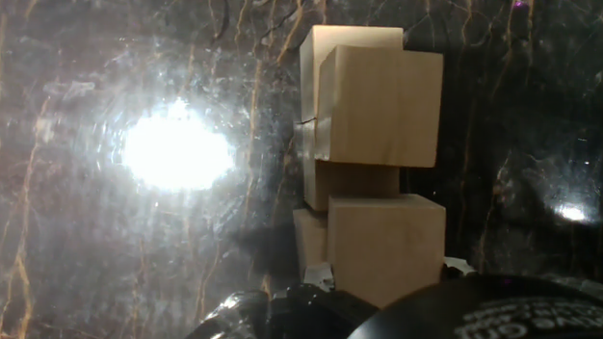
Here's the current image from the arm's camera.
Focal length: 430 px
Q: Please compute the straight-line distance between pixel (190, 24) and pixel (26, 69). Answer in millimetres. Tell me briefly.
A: A string stretched from pixel (190, 24) to pixel (26, 69) would measure 98 millimetres.
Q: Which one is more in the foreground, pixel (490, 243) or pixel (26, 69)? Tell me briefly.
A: Of pixel (490, 243) and pixel (26, 69), nearest the camera position is pixel (26, 69).
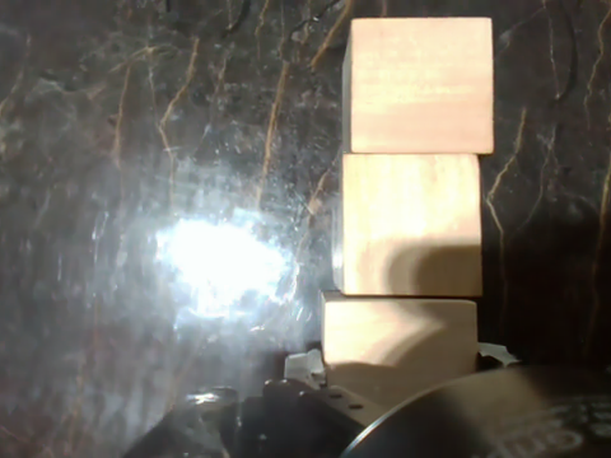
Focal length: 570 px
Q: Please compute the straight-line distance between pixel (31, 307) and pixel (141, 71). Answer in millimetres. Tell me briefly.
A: A string stretched from pixel (31, 307) to pixel (141, 71) would measure 114 millimetres.
